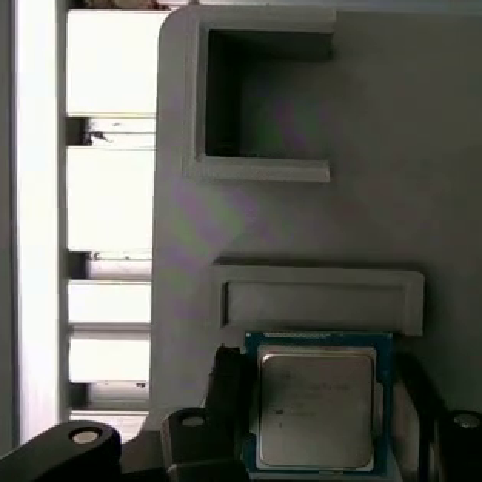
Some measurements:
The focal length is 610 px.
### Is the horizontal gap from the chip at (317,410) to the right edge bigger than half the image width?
No

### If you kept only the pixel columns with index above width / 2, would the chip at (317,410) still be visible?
Yes

